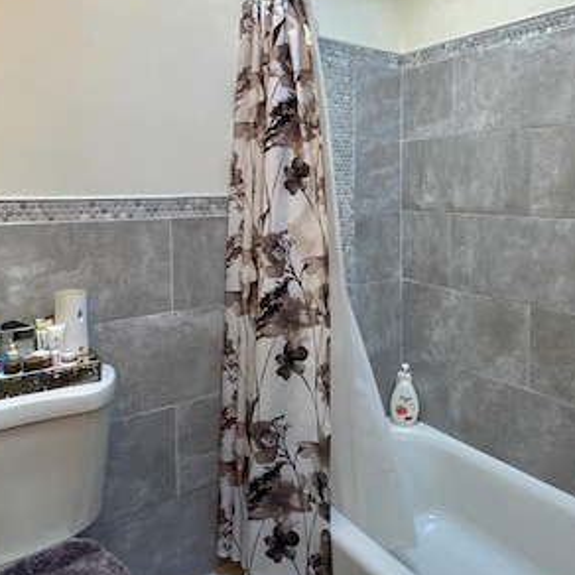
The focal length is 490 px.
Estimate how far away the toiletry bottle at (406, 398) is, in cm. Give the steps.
Edges: (405, 362), (404, 426)
Physical size: about 24.5 cm
Apparent size = sqrt((405 - 404)^2 + (426 - 362)^2) = 64 px
Depth = focal length * physical size / apparent size = 490 * 24.5 / 64 = 187.6 cm
